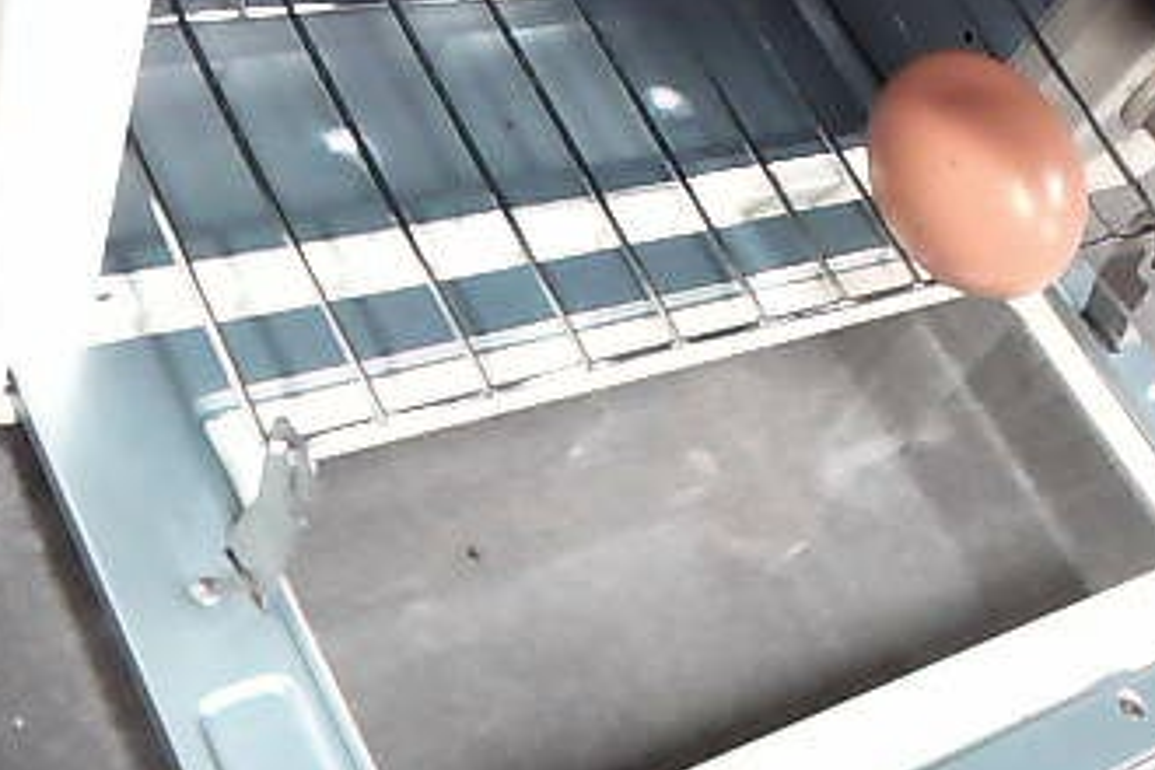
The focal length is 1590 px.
Input: Before I do anything, I need to know how wide the egg is.
Output: 0.056 m
